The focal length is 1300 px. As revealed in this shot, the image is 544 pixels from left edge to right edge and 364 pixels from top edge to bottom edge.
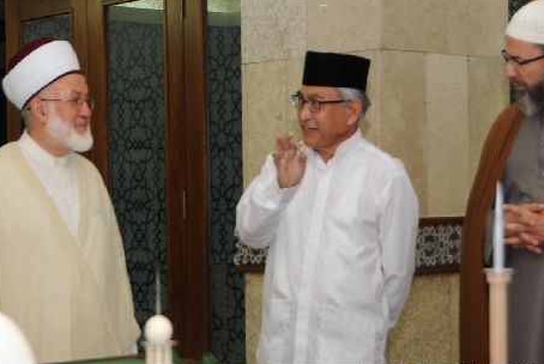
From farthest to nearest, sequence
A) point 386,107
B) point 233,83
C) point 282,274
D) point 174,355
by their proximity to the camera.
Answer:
point 233,83, point 386,107, point 282,274, point 174,355

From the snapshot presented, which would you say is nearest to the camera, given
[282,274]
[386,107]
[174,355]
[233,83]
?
[174,355]

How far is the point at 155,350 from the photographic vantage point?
224 cm

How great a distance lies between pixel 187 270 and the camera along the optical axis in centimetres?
731

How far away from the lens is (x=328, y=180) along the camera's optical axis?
4177 millimetres

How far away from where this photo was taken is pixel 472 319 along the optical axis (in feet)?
13.9

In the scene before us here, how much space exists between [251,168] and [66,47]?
1.92 m

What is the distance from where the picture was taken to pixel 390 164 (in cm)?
417

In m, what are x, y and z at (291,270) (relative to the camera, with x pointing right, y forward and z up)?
(0.06, 4.16, -0.28)

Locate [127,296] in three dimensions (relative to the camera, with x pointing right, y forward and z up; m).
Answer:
(-0.46, 4.11, -0.36)

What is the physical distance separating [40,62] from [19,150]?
0.99 ft

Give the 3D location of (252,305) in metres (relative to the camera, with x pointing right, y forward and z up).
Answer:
(-0.09, 6.09, -0.58)

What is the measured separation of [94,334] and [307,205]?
31.5 inches

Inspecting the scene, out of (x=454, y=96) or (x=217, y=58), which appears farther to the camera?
(x=217, y=58)

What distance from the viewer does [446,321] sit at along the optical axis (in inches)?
226

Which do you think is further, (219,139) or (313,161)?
(219,139)

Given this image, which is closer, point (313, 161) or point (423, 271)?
point (313, 161)

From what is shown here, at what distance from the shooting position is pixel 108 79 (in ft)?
25.7

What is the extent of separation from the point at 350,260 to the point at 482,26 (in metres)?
2.16

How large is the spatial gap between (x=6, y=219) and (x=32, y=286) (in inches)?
8.5

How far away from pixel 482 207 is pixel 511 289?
11.1 inches

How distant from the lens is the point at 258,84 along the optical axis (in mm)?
5995

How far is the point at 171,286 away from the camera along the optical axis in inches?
292
